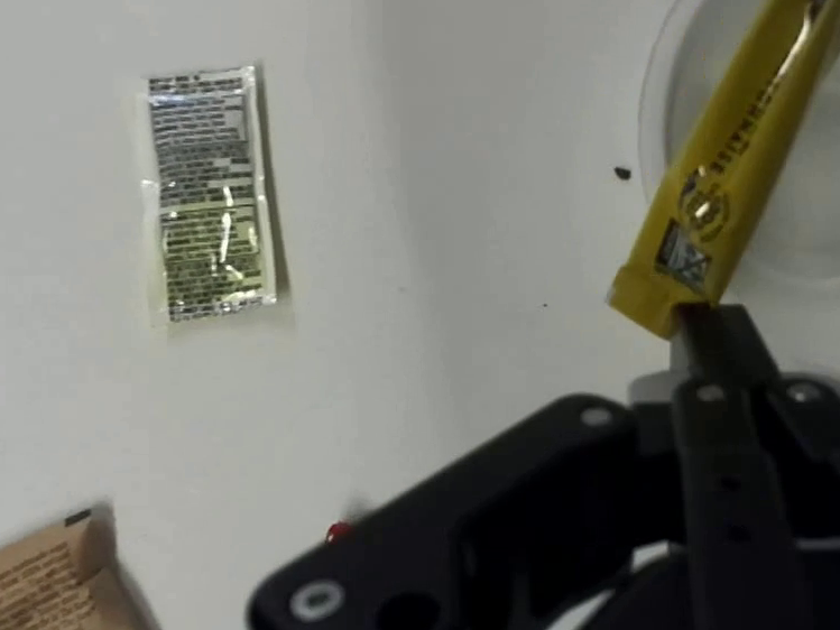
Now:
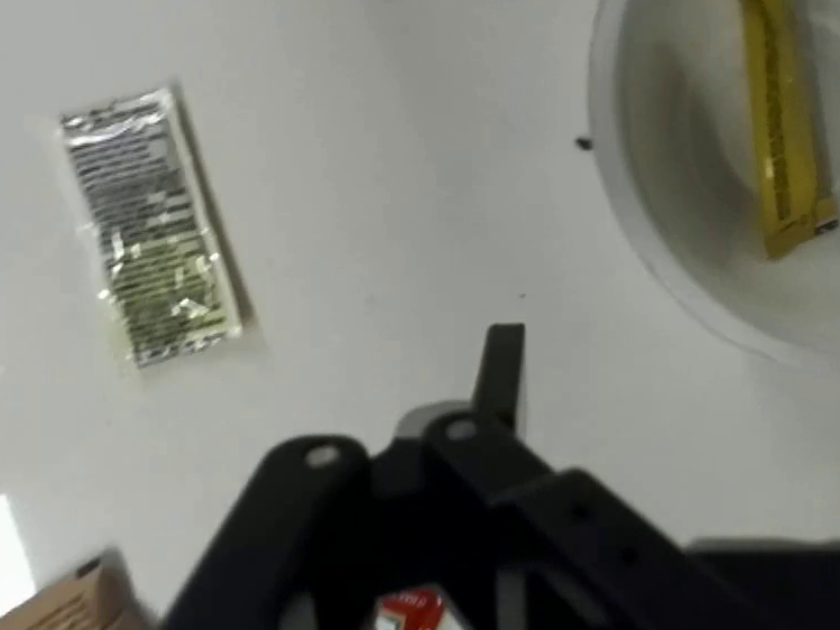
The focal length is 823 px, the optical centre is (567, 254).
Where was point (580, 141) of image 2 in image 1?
[619, 170]
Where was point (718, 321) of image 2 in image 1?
hidden
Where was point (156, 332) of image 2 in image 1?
[194, 289]
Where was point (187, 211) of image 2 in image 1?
[248, 179]
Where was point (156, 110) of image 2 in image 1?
[238, 84]
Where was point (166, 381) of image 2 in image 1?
[194, 340]
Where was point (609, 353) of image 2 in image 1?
[622, 371]
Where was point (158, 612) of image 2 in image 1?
[145, 573]
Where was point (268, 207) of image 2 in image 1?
[322, 188]
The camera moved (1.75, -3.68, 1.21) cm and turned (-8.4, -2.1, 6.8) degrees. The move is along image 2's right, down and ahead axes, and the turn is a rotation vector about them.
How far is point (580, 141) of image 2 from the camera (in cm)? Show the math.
Match in image 1: (619, 170)
Lens distortion: small
With the camera's turn undone = (619, 170) rotated by (8.4, 2.1, -6.8) degrees = (633, 38)
Disparity in y = 38 - 141 = -103 px
Pixels from centre = 38 - 254 = -216 px
Depth = (focal length * move down - pixels from centre * move ahead) / disparity = (823 * (-3.68) - (-216) * 1.21) / (-103) = (-3028.64 - (-261.36)) / (-103) = -2767.28 / (-103) = 26.9 cm
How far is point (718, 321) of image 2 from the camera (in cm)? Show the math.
Match in image 1: hidden, so can't triangulate
Depth by eye ~ 23.5 cm
